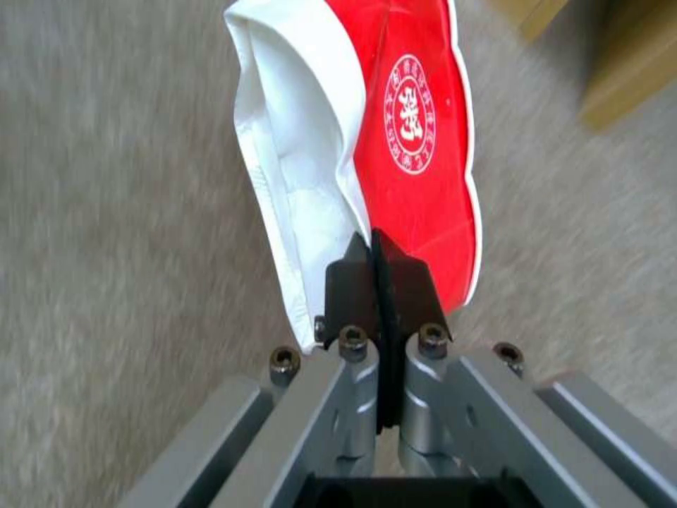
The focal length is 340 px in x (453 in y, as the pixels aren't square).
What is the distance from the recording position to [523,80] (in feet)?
1.00

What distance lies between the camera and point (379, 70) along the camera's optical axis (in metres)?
0.15

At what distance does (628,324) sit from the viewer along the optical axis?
0.29 meters

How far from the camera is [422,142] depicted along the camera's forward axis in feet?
0.55

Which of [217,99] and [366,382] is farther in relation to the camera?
[217,99]

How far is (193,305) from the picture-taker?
189 millimetres

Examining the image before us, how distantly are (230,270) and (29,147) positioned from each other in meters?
0.11

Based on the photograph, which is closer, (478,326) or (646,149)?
(478,326)

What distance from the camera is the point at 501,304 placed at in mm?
252

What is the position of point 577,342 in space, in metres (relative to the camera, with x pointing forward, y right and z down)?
(0.267, 0.189, 0.052)

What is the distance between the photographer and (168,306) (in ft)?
0.61

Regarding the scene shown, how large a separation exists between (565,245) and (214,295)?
275mm

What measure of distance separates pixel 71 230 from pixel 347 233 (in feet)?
0.48

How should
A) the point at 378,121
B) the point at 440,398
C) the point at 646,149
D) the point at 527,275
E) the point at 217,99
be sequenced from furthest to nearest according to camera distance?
the point at 646,149 > the point at 527,275 > the point at 217,99 > the point at 378,121 > the point at 440,398

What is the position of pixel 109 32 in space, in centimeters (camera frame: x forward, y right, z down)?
(20.4, -13.8, -10.1)

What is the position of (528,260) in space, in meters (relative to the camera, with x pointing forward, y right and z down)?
(0.267, 0.150, 0.004)

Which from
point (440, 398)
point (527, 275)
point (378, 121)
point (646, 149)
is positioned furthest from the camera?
point (646, 149)

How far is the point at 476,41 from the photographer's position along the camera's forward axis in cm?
29.6

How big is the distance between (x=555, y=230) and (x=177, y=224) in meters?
0.29

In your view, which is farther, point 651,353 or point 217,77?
point 651,353

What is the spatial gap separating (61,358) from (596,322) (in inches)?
14.42

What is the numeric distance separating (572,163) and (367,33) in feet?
0.82

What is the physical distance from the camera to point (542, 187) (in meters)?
0.29
